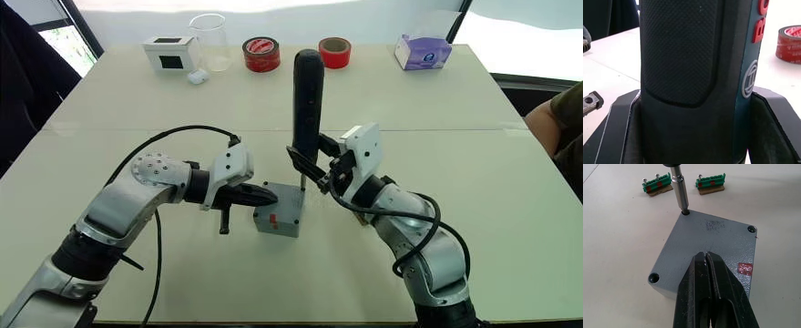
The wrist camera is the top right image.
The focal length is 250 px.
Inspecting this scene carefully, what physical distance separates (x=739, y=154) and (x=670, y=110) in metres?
0.029

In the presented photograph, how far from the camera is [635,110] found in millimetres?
80

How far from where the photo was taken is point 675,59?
0.216 ft

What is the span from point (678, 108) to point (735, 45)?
0.075 ft

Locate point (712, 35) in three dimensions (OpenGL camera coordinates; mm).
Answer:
(5, 11, -62)

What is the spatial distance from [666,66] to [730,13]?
0.070 feet

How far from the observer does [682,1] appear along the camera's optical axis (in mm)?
61

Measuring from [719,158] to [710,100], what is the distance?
0.021m

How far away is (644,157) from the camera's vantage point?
85mm

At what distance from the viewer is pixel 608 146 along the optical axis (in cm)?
6.2

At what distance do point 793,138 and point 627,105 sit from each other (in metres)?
0.049

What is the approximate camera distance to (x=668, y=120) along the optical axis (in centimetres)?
7.2

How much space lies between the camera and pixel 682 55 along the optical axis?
65 mm

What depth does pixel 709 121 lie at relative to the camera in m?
0.070

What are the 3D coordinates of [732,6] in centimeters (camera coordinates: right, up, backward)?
(0.9, 1.8, -6.0)

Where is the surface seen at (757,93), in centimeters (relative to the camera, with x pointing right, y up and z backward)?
(2.1, -0.4, -8.1)

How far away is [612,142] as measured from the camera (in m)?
0.063

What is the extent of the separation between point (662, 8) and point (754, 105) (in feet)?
0.135
